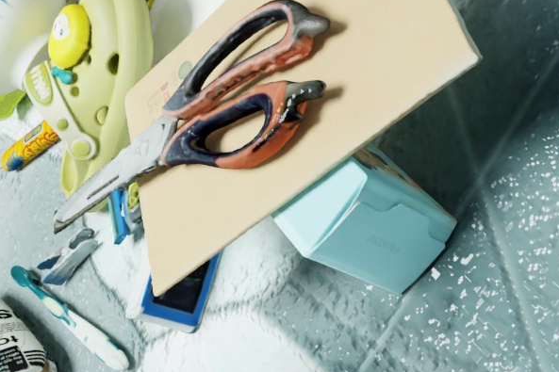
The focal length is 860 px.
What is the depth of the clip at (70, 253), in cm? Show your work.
Edge pixels: (39, 279), (95, 233)
Real size ≈ 5.7 cm
Size in pixels = √((95 − 39)² + (279 − 233)²) = 72 px
Depth = focal length × real size / size in pixels = 860 × 5.7 / 72 = 68.1 cm
